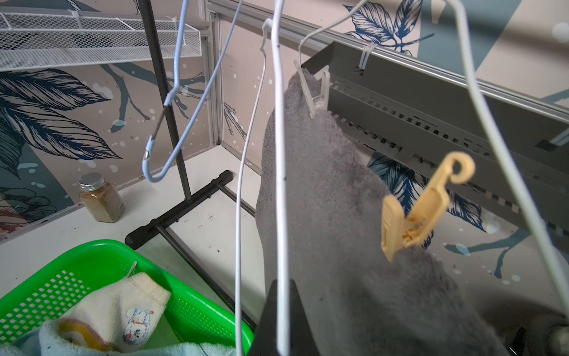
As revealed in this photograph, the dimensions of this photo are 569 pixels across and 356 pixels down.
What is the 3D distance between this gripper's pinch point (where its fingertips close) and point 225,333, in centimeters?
30.6

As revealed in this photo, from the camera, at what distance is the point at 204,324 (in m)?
0.337

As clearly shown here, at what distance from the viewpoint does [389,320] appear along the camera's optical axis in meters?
0.116

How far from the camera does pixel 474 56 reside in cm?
31.1

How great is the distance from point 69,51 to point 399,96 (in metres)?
0.602

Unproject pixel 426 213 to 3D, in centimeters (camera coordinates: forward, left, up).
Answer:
(11.2, -8.0, -2.0)

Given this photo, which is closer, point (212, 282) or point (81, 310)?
point (81, 310)

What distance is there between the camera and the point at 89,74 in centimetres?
45.2

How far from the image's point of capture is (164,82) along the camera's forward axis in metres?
0.351

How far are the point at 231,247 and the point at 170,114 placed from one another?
31.3 cm

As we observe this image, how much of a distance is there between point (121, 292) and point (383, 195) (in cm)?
37.4

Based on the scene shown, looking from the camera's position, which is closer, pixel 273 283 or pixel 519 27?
pixel 273 283

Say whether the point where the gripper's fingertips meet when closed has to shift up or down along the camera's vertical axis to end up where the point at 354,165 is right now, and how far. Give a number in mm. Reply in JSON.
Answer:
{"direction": "up", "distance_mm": 59}

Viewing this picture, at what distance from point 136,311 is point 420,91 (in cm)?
54.8

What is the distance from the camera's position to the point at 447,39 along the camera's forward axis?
32.1 centimetres

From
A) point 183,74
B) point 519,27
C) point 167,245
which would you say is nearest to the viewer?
point 519,27

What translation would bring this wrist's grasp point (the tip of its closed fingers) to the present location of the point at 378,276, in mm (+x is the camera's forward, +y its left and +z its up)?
(32, -61, -9)

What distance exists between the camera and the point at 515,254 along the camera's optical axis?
37.8cm

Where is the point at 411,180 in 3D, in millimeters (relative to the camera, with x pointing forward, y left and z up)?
(443, -286, -10)

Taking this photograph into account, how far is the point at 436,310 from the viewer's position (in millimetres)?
95

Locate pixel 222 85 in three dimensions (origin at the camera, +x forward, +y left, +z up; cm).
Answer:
(69.3, 21.0, 29.3)

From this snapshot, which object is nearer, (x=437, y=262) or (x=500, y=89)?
(x=437, y=262)

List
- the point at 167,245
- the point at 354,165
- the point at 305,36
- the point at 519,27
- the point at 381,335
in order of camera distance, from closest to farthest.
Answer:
the point at 381,335, the point at 354,165, the point at 519,27, the point at 305,36, the point at 167,245

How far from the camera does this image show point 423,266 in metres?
0.107

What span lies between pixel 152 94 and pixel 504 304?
3.217ft

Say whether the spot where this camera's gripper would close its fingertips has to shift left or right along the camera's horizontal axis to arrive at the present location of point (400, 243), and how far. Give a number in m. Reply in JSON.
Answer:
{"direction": "right", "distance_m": 0.069}

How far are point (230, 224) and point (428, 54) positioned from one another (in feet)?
1.783
